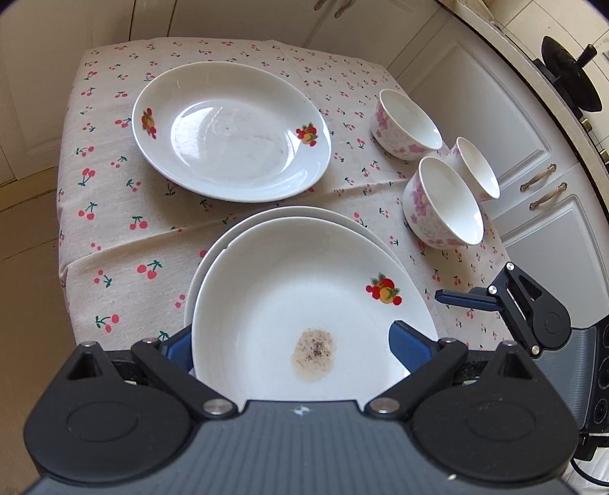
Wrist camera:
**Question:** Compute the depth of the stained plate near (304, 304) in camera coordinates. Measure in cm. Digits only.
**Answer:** 18.0

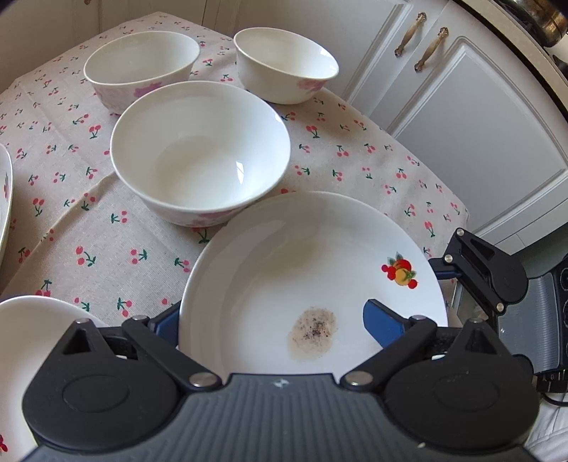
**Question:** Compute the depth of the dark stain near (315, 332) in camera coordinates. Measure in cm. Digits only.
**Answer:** 16.6

